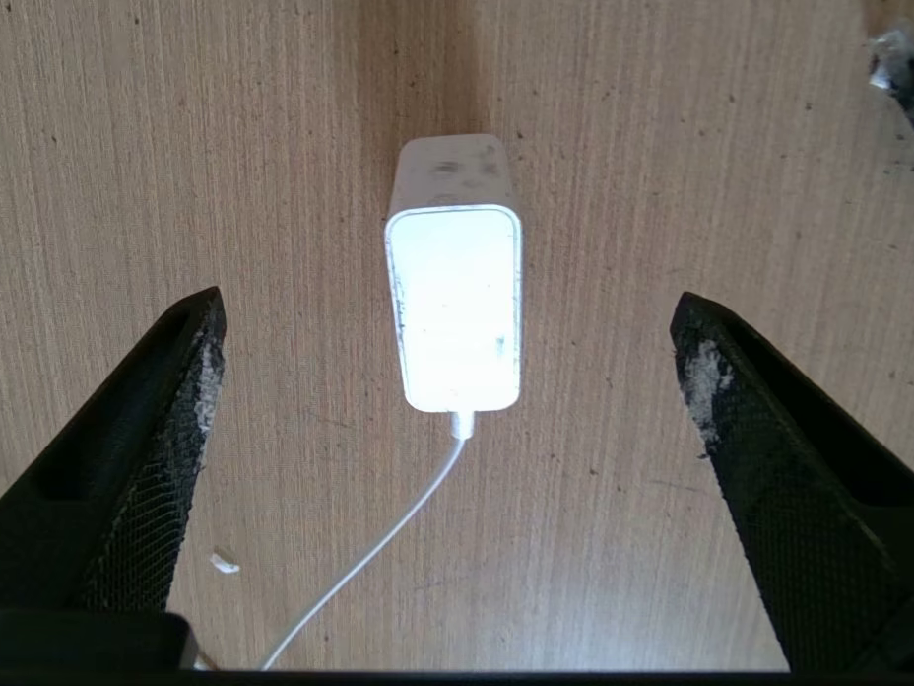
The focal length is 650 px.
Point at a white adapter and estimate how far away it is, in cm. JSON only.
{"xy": [454, 229], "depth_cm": 12.2}
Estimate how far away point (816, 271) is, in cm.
18.4
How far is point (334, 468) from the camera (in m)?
0.216
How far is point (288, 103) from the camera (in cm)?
18.0
